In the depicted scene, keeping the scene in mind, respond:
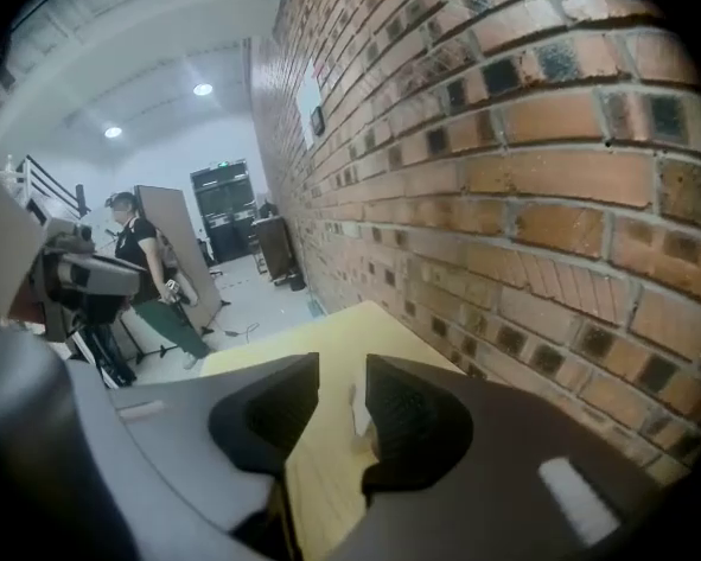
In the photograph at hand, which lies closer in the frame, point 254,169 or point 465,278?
point 465,278

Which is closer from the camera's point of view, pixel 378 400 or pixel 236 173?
pixel 378 400

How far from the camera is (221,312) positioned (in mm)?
2229

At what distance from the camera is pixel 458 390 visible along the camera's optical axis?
2.46 inches

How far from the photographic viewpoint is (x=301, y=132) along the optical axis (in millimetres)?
710

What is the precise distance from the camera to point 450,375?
0.077 metres

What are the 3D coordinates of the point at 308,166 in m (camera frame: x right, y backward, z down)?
(-0.208, -0.790, -0.576)

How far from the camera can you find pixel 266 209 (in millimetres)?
3243

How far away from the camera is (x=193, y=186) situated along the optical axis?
11.402 ft

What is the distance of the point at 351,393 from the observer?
13.66 inches

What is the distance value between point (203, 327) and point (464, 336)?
249.7cm

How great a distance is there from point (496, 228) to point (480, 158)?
9.7 cm

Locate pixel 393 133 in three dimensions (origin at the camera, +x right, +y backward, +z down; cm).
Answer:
(8.8, -28.4, -28.7)

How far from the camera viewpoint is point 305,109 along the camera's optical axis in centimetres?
57.1

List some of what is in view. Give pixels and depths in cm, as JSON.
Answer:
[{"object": "card holder", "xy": [358, 412], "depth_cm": 27.5}]

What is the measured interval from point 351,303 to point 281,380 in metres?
0.834

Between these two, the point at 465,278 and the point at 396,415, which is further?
the point at 465,278

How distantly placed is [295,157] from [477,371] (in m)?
1.290
